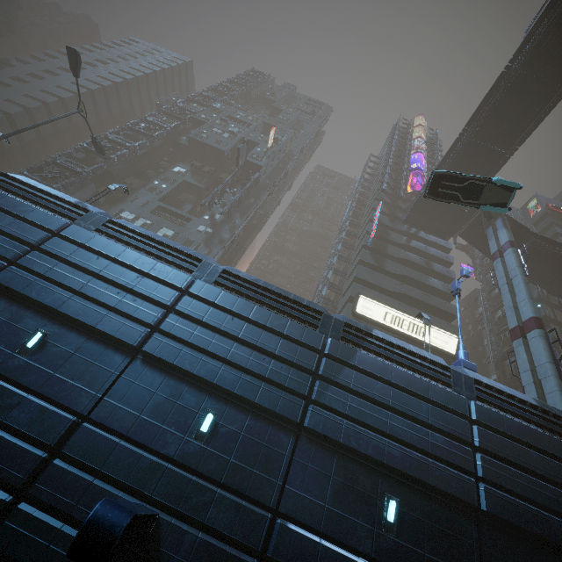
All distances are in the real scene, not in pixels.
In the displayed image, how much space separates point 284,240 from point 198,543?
68.9m

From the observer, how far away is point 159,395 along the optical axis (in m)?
8.88

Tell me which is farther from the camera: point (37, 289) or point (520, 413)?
point (520, 413)

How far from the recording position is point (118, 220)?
13758 mm

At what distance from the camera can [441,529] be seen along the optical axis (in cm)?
827

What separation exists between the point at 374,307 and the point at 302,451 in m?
20.9

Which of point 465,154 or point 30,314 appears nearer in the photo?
point 30,314

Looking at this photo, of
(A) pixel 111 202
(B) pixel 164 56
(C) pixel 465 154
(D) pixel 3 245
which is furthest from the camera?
(B) pixel 164 56

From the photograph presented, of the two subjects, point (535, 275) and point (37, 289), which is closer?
point (37, 289)

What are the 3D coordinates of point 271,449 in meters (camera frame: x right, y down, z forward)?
(-0.28, 5.17, 8.63)

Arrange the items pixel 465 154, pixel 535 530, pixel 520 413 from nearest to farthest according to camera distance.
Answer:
1. pixel 535 530
2. pixel 520 413
3. pixel 465 154

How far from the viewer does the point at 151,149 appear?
39656 millimetres

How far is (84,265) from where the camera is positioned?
11.0m

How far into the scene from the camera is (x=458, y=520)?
852cm

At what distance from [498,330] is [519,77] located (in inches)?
1127

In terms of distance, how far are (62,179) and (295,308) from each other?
34807mm

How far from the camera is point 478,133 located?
28734mm

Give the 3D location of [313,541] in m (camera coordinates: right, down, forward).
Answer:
(0.84, 6.79, 7.33)

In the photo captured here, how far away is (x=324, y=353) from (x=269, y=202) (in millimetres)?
43247

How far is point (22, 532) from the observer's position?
6.34 m

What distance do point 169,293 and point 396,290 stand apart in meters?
26.2

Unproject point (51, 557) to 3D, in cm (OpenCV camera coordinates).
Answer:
(-508, 610, 621)

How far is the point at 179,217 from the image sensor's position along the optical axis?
35344 millimetres
